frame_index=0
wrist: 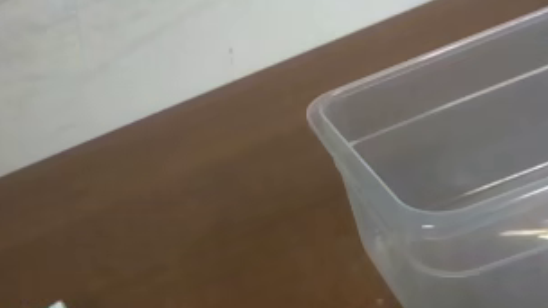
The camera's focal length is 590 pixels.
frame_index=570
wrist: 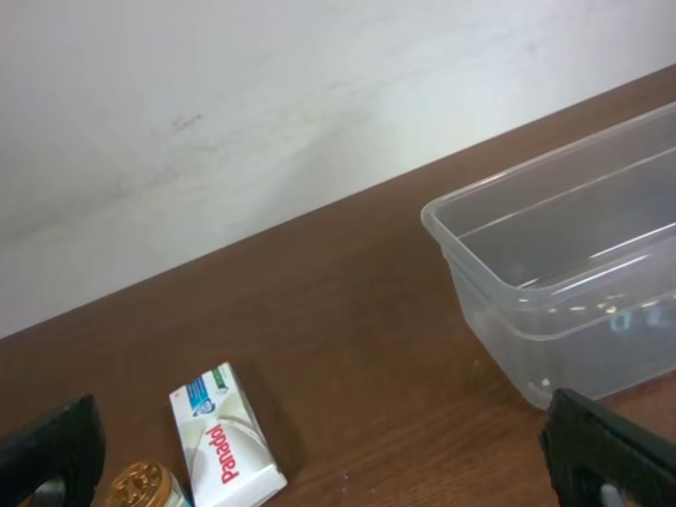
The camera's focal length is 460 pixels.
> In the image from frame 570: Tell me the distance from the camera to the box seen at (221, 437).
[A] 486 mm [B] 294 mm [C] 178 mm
B
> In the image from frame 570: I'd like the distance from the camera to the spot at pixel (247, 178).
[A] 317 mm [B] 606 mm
B
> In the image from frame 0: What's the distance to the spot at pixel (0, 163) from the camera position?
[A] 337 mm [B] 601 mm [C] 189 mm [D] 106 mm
B
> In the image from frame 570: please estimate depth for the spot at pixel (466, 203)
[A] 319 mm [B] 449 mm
A
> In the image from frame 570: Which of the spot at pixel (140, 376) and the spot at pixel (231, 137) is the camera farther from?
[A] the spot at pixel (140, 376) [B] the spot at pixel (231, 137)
B
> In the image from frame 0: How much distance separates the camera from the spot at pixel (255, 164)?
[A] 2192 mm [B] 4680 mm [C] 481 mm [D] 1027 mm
C
